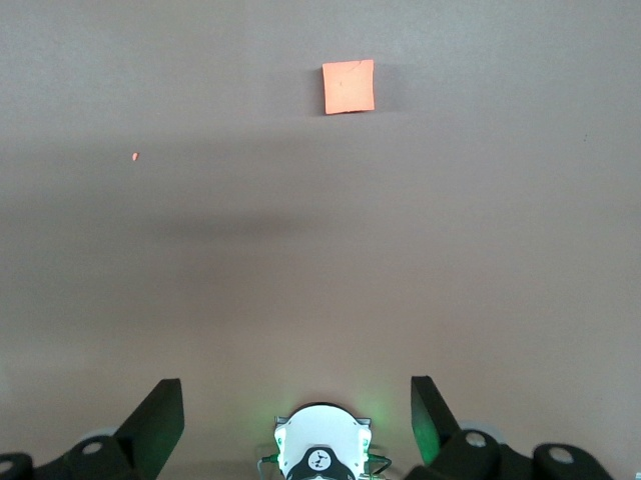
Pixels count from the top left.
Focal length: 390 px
* **fingertips to the orange block along approach axis:** 353 millimetres
* **finger alignment to the orange block:** right 46 millimetres / up 226 millimetres
